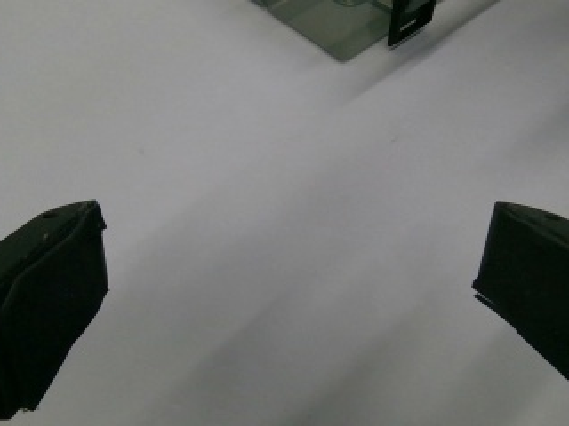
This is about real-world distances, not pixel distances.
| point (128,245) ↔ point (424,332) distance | 11.2 cm |
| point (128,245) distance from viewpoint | 14.9 cm |
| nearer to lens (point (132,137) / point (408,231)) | point (408,231) |
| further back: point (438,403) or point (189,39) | point (189,39) |
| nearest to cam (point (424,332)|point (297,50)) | point (424,332) |
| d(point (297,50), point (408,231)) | 11.3 cm |
